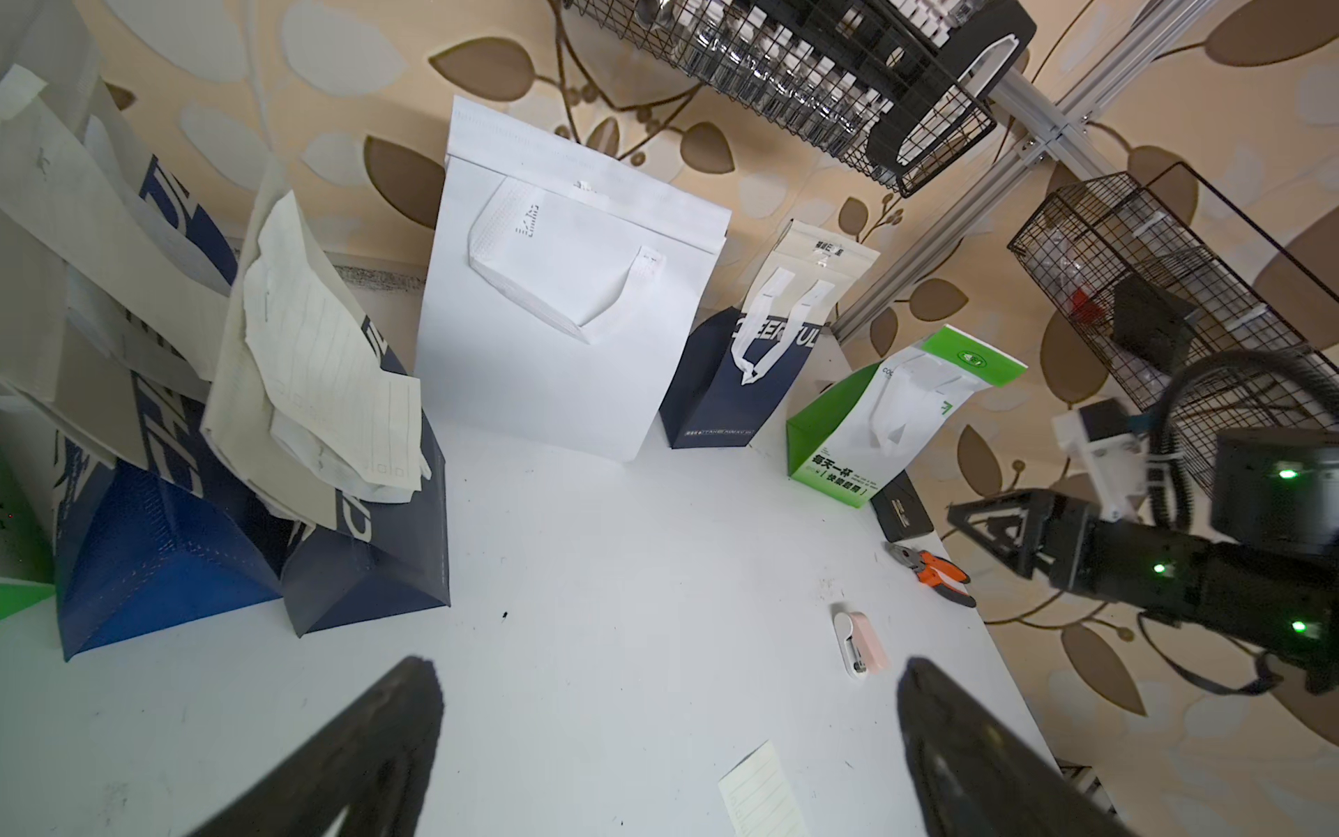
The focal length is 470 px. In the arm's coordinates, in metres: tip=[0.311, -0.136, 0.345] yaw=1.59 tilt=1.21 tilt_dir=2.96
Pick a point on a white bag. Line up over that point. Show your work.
White bag: pixel (574, 251)
Going straight down, the gripper lands at: (440, 785)
Offset right in the picture ≈ -0.016 m (as if seen from straight overhead; perspective puts the point's pixel right of the landing spot)
Offset up in the picture ≈ 0.327 m
Picture right, in the arm's axes = (cos(yaw), sin(yaw)) = (cos(1.59), sin(1.59)) = (-0.019, 1.000)
Picture up, in the arm's axes = (-sin(yaw), cos(yaw)) = (-1.000, -0.019)
Move = offset right × picture right + offset up × picture up = -0.016 × (-0.019, 1.000) + 0.327 × (-1.000, -0.019) = (-0.327, -0.022) m
Target = tip + move = (0.311, -0.136) + (-0.327, -0.022) = (-0.016, -0.158) m
Length of the move = √((-0.327)² + (-0.022)²) = 0.328 m
Lined up before moving (within 0.02 m)? 0.328 ≥ 0.02, so no
